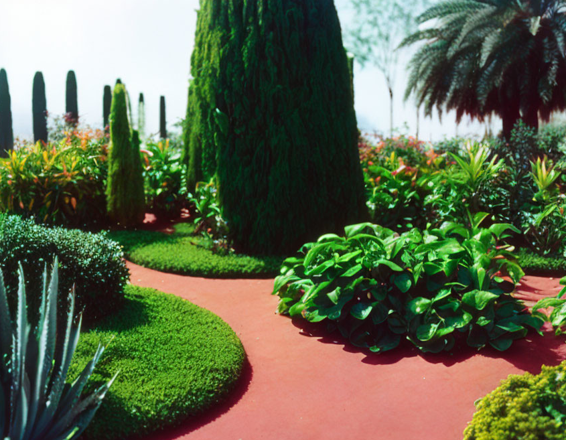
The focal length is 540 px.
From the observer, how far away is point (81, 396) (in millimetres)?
3388

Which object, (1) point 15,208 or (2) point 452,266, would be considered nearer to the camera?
(2) point 452,266

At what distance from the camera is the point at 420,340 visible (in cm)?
406

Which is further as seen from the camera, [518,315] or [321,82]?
[321,82]

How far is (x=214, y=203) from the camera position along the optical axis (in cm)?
784

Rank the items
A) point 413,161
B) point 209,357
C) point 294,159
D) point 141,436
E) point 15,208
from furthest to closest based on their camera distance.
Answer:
point 413,161
point 15,208
point 294,159
point 209,357
point 141,436

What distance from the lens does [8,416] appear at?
2.86 m

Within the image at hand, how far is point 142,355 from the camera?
398 cm

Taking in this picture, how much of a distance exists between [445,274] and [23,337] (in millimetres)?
3107

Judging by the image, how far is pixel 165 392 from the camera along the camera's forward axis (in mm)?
3515

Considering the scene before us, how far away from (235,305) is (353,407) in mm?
2276

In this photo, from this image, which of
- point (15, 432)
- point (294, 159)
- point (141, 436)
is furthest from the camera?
point (294, 159)

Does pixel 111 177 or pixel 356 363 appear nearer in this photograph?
pixel 356 363

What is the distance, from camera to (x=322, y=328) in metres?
4.75

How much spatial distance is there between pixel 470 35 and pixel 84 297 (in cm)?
1648

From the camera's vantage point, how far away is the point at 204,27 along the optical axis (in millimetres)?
7594

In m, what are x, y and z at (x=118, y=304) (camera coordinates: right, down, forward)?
(-1.49, 0.76, 4.88)

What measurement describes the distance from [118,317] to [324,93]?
397cm

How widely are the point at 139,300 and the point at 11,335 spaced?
1.97 m

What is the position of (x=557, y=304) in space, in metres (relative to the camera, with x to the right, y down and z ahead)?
(2.21, 0.68, 4.36)

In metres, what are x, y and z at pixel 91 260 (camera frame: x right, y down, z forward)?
(-1.67, 0.35, 4.70)

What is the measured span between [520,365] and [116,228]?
726cm

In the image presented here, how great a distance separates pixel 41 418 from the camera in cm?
277
